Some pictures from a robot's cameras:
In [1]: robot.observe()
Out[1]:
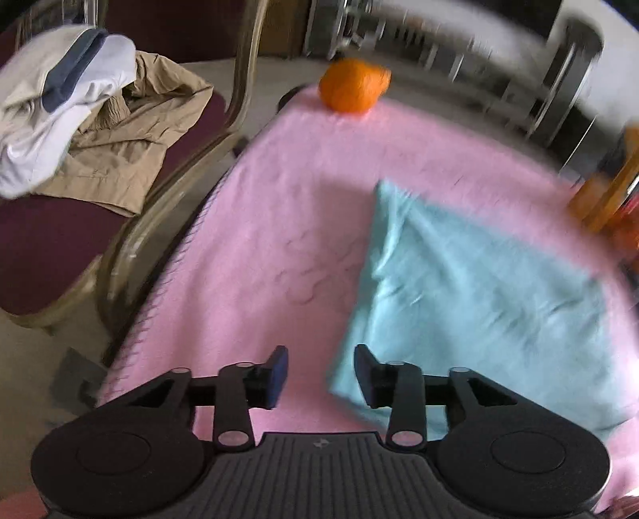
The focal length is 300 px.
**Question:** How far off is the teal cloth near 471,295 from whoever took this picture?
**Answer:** 0.250 meters

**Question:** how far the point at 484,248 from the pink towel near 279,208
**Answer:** 0.223 meters

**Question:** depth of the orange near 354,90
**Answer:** 0.367 meters

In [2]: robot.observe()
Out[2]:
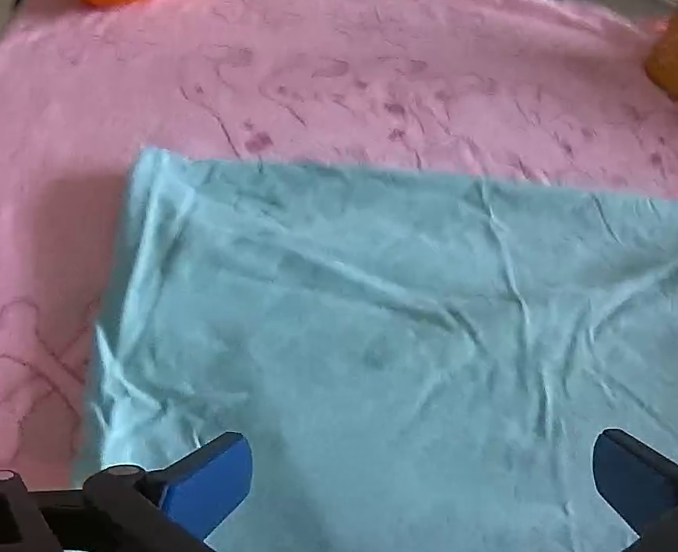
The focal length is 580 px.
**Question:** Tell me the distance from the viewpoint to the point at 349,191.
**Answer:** 0.291 meters

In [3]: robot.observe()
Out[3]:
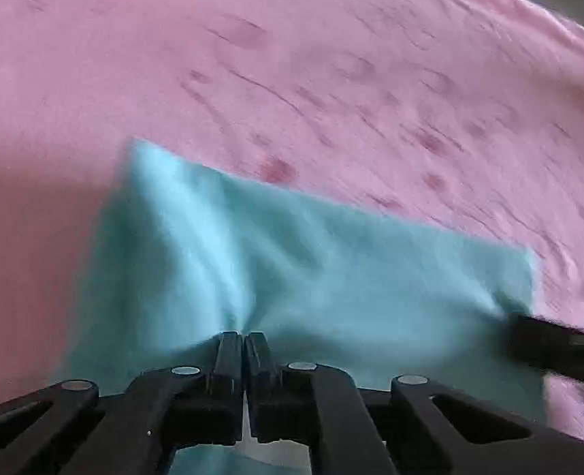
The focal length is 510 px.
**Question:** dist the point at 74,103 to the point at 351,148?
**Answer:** 0.128 meters

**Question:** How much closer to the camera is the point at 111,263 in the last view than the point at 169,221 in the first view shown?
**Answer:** 0.105 meters

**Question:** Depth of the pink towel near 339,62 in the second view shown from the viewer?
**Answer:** 0.378 meters

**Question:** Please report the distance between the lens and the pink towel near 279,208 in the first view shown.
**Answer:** 0.274 meters

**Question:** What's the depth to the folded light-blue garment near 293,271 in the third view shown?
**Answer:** 0.178 meters

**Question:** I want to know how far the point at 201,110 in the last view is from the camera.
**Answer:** 0.218 meters

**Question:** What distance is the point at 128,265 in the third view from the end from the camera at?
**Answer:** 0.212 meters

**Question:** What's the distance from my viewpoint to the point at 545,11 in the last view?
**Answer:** 0.406 meters

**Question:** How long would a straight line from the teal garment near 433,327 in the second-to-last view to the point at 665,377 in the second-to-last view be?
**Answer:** 0.120 meters

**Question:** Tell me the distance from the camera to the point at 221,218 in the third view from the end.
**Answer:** 0.256 meters

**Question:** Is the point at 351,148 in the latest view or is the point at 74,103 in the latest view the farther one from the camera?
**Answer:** the point at 351,148 in the latest view

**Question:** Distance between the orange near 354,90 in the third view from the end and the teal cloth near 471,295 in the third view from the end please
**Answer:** 0.328 meters

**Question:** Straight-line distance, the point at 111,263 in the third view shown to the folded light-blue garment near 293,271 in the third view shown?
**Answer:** 0.063 meters

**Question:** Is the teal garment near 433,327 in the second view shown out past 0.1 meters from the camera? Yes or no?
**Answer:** yes

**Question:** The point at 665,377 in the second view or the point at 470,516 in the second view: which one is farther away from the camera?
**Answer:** the point at 665,377 in the second view

